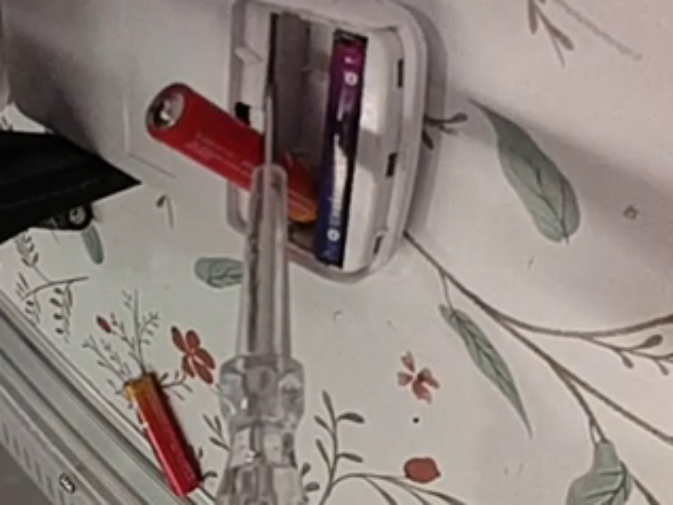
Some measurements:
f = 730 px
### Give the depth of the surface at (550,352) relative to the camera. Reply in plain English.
In this image, the depth of the surface at (550,352) is roughly 132 mm.

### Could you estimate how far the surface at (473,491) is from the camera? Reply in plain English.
The depth of the surface at (473,491) is 157 mm.

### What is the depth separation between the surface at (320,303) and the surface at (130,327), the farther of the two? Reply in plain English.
Measured from the camera, the surface at (130,327) sits behind the surface at (320,303) by 62 mm.

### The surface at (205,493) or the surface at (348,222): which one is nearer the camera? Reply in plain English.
Of the surface at (205,493) and the surface at (348,222), nearest the camera position is the surface at (348,222).

